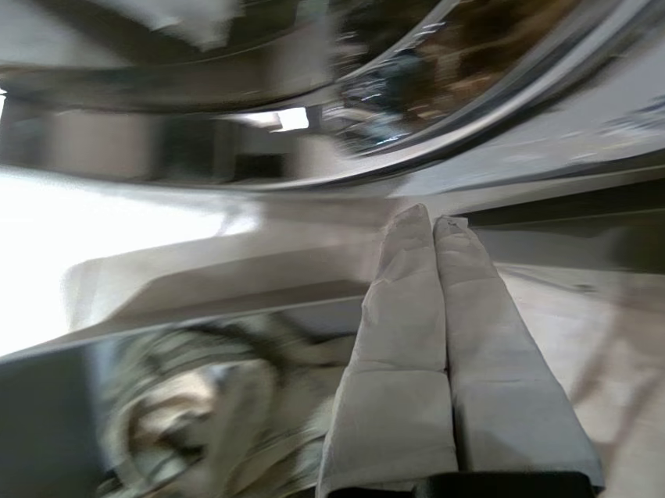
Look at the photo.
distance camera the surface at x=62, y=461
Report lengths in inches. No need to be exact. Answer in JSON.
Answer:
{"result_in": 20}
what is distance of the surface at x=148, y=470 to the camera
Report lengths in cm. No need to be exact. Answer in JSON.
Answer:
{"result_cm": 56}
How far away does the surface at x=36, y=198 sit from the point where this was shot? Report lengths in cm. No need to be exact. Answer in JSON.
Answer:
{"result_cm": 62}
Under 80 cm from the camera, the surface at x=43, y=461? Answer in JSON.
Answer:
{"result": true}
